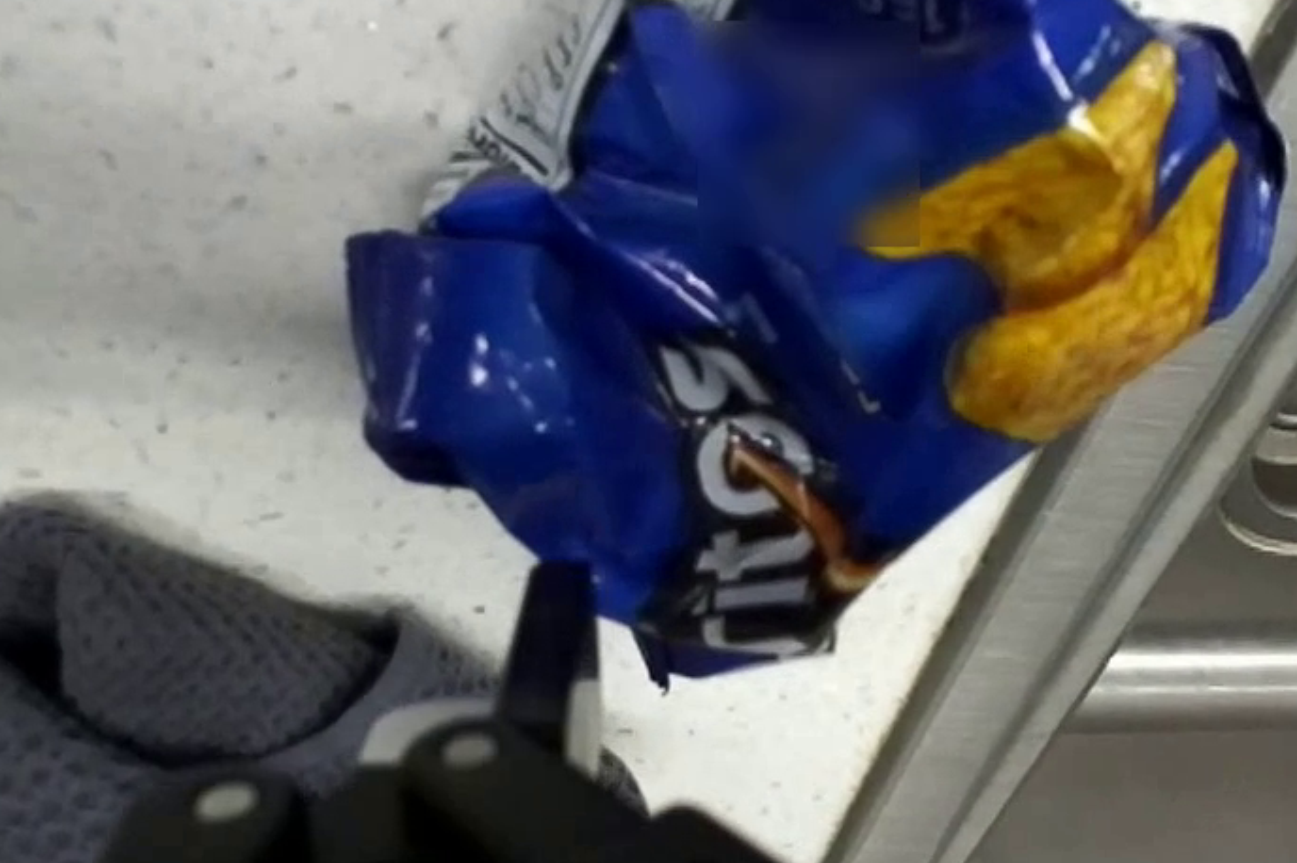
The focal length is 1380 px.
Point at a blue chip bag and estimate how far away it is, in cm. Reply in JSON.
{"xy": [858, 193], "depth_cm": 14.3}
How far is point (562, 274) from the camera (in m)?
0.161
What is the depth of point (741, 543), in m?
0.166
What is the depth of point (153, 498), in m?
0.241
